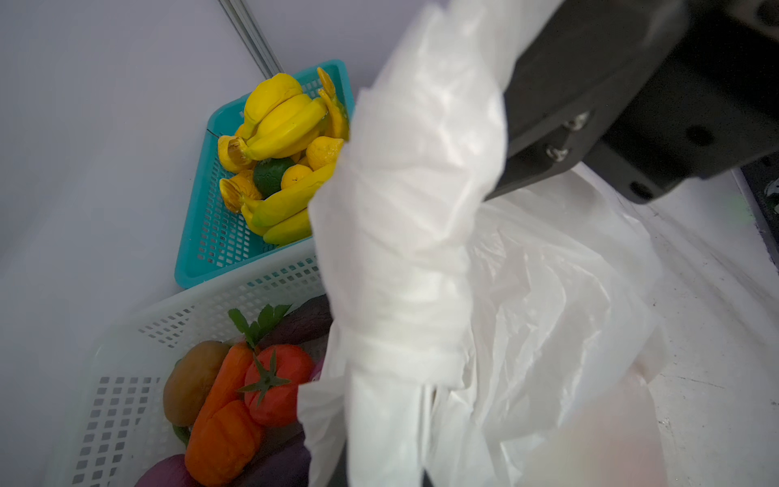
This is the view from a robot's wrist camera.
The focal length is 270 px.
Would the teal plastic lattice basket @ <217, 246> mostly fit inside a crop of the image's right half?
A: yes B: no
B

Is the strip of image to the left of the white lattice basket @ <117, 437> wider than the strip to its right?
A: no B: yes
A

